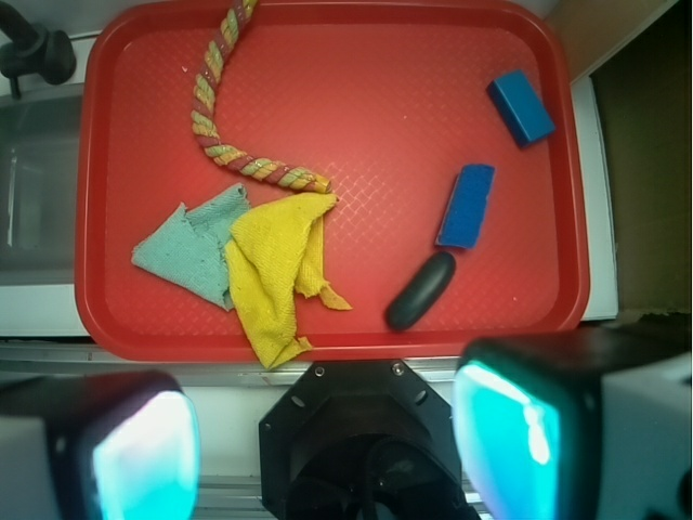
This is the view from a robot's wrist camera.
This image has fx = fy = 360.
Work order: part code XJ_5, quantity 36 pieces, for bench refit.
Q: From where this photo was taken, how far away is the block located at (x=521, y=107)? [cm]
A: 28.4
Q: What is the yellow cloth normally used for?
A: Wiping and cleaning surfaces
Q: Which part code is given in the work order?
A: XJ_5
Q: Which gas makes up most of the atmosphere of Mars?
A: Carbon dioxide
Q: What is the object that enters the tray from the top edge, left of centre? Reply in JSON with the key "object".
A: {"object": "rope"}
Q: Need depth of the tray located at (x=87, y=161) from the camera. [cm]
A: 27.9
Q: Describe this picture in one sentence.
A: A robot gripper's camera looks down at a red tray holding a twisted rope, two cloths, two blue blocks and a dark rounded object.
